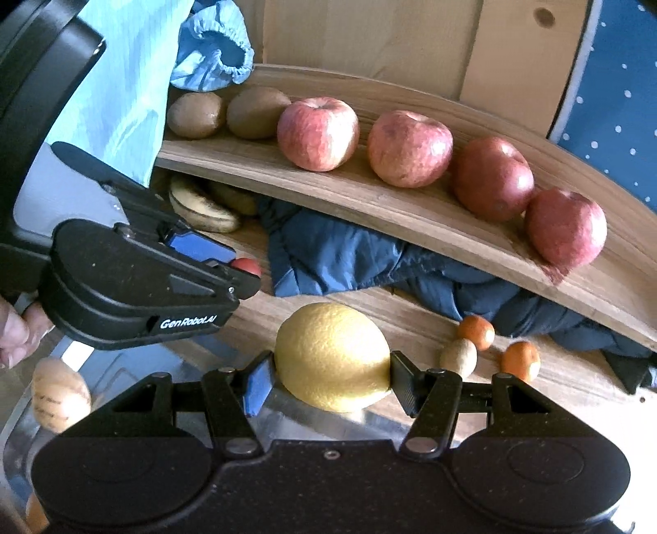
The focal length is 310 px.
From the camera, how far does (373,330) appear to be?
13.3cm

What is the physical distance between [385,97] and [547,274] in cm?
20.0

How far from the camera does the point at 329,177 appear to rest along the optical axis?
23.0cm

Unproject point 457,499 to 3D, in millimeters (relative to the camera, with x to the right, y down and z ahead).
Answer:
(21, 37, 40)

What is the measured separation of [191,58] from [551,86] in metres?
0.33

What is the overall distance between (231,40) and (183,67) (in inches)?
2.12

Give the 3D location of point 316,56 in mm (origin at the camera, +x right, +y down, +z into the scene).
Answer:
(-17, -227, 245)

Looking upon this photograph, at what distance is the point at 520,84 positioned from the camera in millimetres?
185

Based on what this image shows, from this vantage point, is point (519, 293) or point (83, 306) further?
point (519, 293)

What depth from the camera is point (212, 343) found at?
7.24 inches

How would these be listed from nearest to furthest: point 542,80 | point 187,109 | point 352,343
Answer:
1. point 352,343
2. point 542,80
3. point 187,109

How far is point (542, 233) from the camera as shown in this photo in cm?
18.2

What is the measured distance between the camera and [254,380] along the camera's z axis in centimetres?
10.4

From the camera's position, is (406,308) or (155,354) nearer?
(155,354)

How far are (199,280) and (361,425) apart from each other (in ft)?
0.39

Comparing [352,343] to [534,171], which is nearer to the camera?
[352,343]

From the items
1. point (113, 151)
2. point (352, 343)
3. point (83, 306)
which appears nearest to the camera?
point (83, 306)

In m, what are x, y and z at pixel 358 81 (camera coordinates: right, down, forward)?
(0.023, -0.181, 0.232)

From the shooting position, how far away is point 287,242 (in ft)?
0.79

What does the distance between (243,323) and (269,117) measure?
17.6 cm

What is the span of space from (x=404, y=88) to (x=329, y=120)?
90 millimetres

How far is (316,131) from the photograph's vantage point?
0.634ft

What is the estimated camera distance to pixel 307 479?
0.05 m
